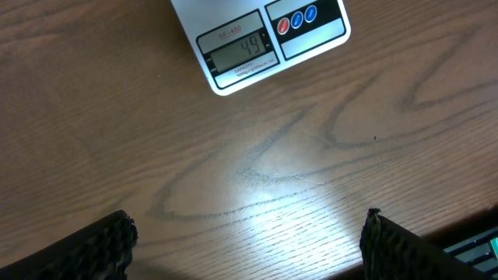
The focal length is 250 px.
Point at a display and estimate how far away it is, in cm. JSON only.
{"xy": [246, 49], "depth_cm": 24.9}
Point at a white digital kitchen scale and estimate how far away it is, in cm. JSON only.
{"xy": [253, 36], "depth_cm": 24.6}
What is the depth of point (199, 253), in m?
0.296
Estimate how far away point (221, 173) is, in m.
0.284
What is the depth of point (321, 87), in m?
0.272
